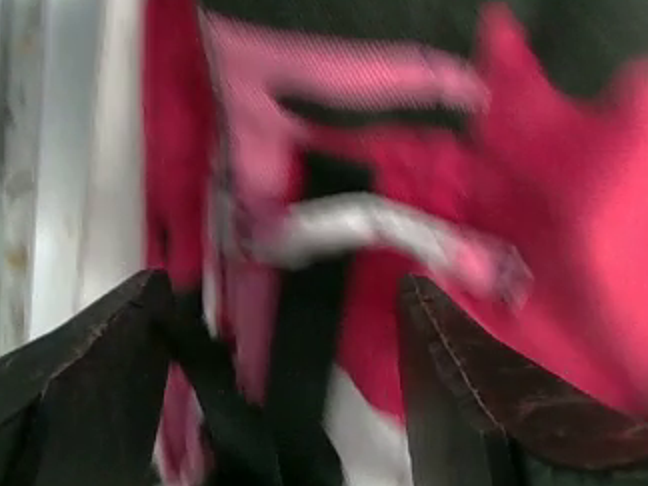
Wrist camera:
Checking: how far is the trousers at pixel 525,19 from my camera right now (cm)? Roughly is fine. 13
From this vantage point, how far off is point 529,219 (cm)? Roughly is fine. 14
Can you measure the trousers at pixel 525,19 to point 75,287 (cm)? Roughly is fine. 11
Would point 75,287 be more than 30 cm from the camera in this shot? No
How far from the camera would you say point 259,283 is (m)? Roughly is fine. 0.15
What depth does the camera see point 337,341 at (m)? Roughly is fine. 0.15
